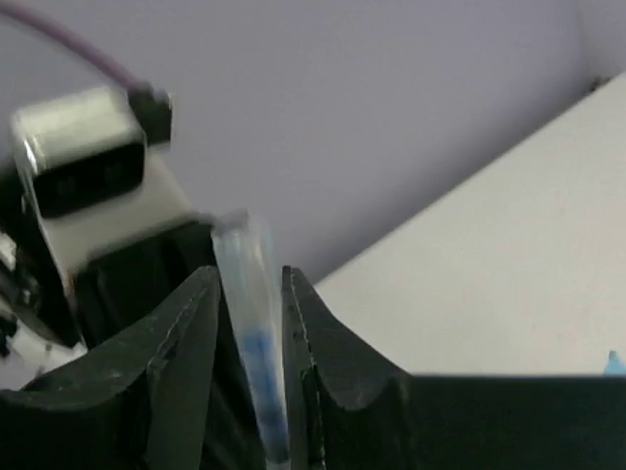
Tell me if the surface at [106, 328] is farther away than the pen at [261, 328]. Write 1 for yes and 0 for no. 1
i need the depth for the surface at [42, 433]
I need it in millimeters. I'd estimate 45 millimeters.
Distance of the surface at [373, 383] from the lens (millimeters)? 78 millimeters, roughly.
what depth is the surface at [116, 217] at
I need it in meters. Estimated at 0.211 meters.
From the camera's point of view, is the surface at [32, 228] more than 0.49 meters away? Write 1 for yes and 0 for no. 0
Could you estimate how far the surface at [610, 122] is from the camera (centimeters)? 78.4 centimeters from the camera.
